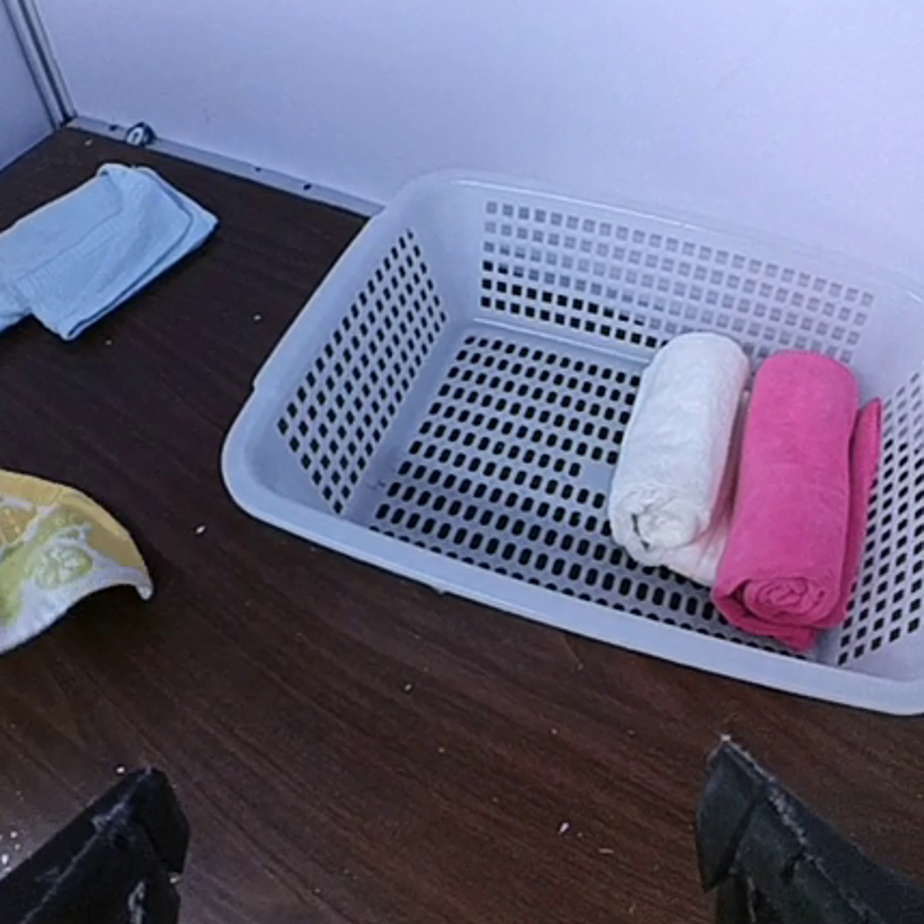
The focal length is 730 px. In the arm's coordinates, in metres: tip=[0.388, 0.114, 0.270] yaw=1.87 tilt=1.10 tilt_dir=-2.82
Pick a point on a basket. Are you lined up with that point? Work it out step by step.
Basket: pixel (431, 423)
Going straight down, the gripper lands at: (468, 894)
Offset right in the image ≈ -0.015 m
Offset up in the image ≈ 0.271 m
Image right, in the arm's axes = (cos(yaw), sin(yaw)) = (cos(1.87), sin(1.87)) = (-0.295, 0.956)
Image up, in the arm's axes = (-sin(yaw), cos(yaw)) = (-0.956, -0.295)
Move = offset right · image right + offset up · image up = -0.015 · (-0.295, 0.956) + 0.271 · (-0.956, -0.295) = (-0.255, -0.094) m
New position = tip + move = (0.388, 0.114) + (-0.255, -0.094) = (0.133, 0.020) m
Length of the move = √((-0.255)² + (-0.094)²) = 0.272 m
Lined up (within 0.02 m)? 0.272 ≥ 0.02, so no
